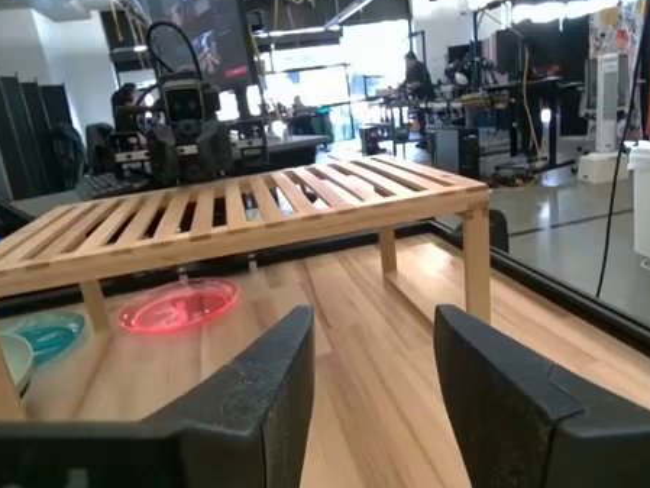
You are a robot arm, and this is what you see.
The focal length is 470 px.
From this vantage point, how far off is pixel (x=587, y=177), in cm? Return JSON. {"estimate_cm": 429.5}
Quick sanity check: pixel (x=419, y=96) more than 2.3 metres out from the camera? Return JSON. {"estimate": true}
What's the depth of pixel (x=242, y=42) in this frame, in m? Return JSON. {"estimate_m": 1.063}
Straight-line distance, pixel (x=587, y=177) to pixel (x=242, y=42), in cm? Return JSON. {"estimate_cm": 416.9}
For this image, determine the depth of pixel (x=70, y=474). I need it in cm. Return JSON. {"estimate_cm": 3.6}
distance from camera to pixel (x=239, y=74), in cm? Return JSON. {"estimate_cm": 110.3}
